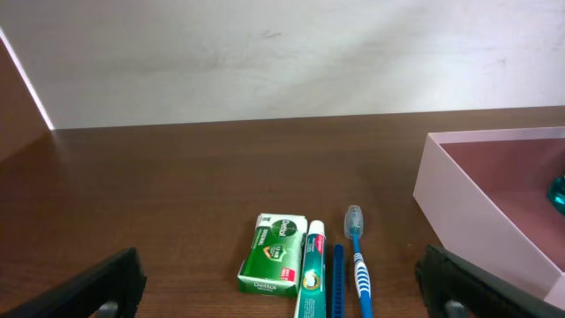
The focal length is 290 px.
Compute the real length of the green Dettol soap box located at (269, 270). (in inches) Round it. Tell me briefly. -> Looks like 3in.
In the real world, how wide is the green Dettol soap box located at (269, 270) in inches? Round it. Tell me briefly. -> 2in or so.
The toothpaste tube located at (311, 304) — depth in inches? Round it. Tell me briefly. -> Looks like 10in.
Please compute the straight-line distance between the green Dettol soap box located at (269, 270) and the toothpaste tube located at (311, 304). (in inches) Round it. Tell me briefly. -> Somewhere around 2in.
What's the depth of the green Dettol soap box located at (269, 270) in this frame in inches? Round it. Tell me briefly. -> 10in or so.
